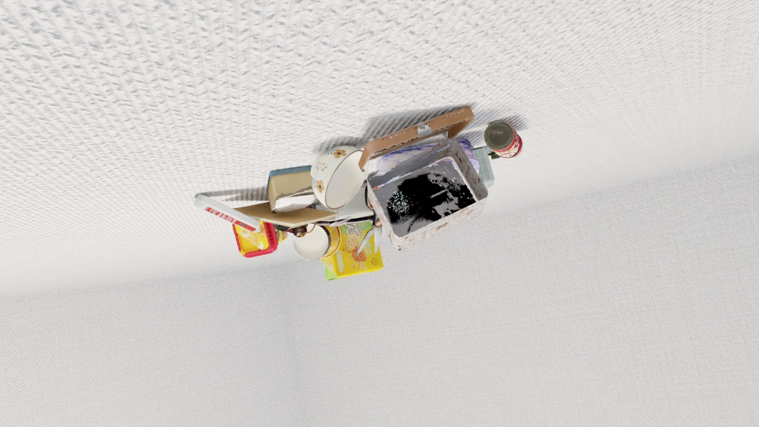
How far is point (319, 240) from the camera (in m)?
1.32
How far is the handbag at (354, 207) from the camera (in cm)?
132.1
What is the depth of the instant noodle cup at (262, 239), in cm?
144.1
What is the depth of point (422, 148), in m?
1.02
